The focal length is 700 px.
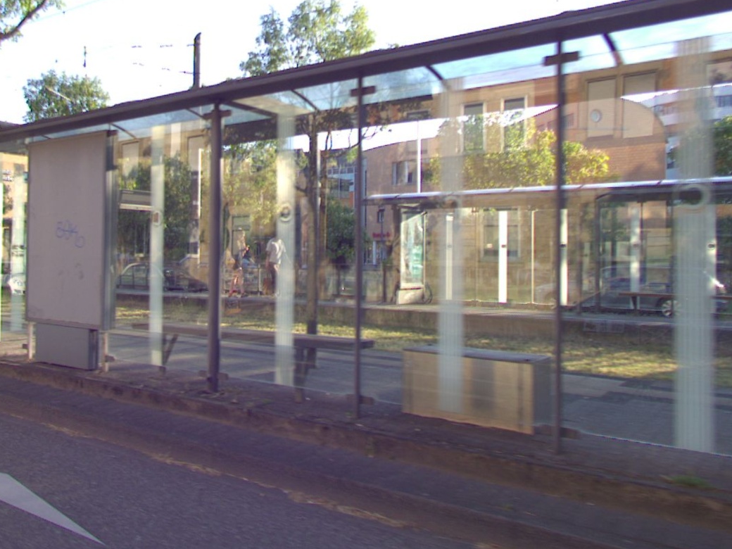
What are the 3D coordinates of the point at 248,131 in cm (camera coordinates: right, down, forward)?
(-124, -147, 730)

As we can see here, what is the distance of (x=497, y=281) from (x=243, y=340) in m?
7.50

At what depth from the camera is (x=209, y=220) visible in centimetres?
548

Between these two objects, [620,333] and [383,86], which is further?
[620,333]

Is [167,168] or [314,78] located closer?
[314,78]

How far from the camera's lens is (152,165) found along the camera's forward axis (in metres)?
5.91

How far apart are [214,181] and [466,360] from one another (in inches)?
232

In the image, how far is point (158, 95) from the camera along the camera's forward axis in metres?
6.08

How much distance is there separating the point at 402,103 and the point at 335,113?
0.74 metres

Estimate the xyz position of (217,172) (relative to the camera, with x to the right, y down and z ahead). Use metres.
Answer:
(-1.18, -0.80, 5.50)

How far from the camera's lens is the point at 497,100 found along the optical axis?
5.90 m

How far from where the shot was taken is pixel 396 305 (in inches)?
667

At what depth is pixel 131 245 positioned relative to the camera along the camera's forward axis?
6063cm

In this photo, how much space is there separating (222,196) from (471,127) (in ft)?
6.71

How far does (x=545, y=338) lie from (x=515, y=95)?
846cm

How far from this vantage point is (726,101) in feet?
12.9

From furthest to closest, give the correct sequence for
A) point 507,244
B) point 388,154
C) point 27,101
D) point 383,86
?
point 388,154 > point 27,101 > point 507,244 > point 383,86

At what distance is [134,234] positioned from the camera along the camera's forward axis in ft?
174

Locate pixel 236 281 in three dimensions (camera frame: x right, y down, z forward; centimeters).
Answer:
(-343, 20, 1838)

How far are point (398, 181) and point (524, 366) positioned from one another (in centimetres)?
6739

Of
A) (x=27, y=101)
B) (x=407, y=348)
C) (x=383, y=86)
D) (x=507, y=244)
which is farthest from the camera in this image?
(x=27, y=101)

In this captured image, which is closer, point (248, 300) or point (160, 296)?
point (160, 296)

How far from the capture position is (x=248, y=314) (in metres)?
17.1
